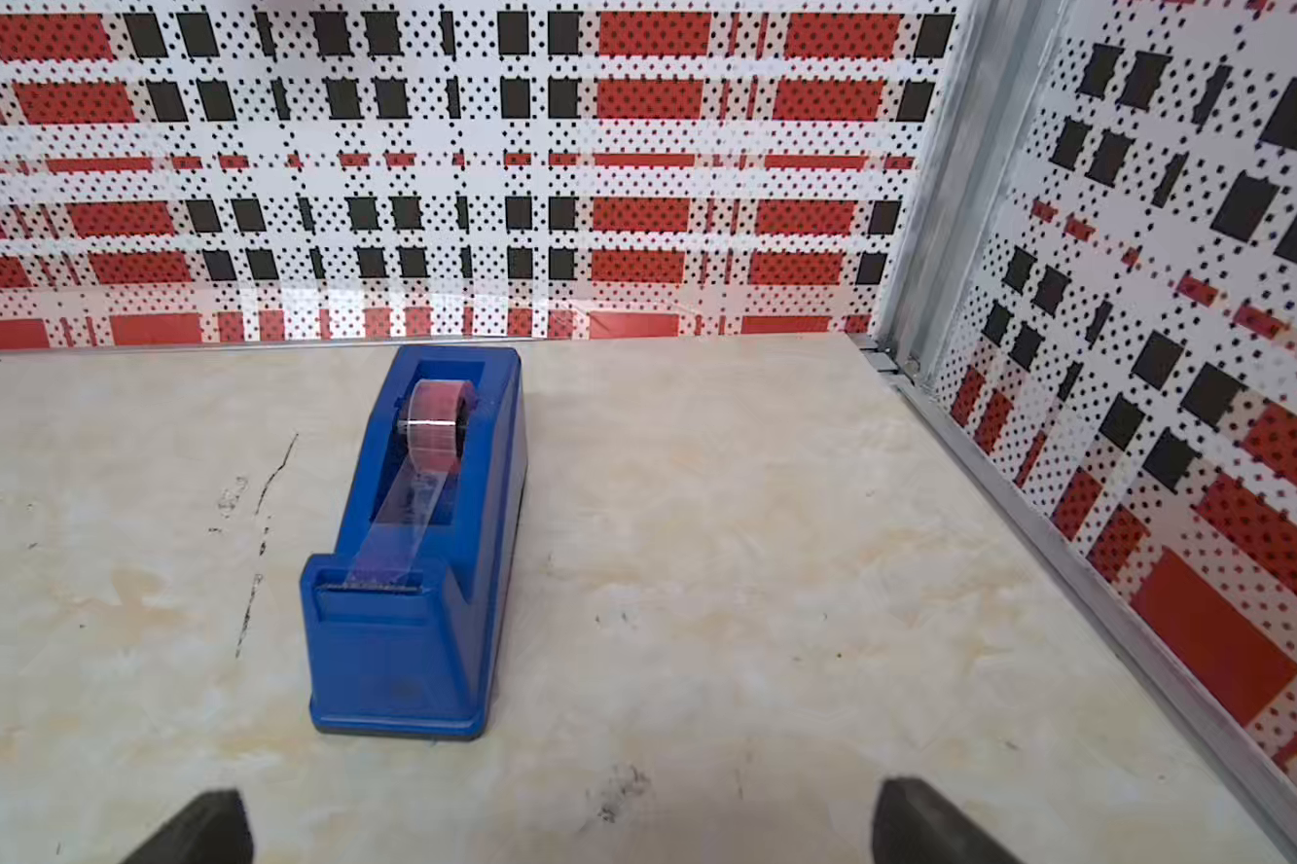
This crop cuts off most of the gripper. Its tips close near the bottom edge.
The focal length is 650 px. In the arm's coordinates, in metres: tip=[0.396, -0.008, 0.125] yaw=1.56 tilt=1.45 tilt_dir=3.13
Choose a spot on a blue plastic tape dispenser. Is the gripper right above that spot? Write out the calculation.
Blue plastic tape dispenser: pixel (407, 592)
Going straight down, the gripper lands: below the image
Error right in the image ≈ -0.045 m
Error up in the image ≈ 0.094 m
Image right, in the arm's axes = (cos(yaw), sin(yaw)) = (cos(1.56), sin(1.56)) = (0.011, 1.000)
Image up, in the arm's axes = (-sin(yaw), cos(yaw)) = (-1.000, 0.011)
Move = error right × image right + error up × image up = -0.045 × (0.011, 1.000) + 0.094 × (-1.000, 0.011) = (-0.094, -0.044) m
Target = tip + move = (0.396, -0.008) + (-0.094, -0.044) = (0.302, -0.052) m
Length of the move = √((-0.094)² + (-0.044)²) = 0.104 m
Lined up (within 0.02 m)? 0.104 ≥ 0.02, so no
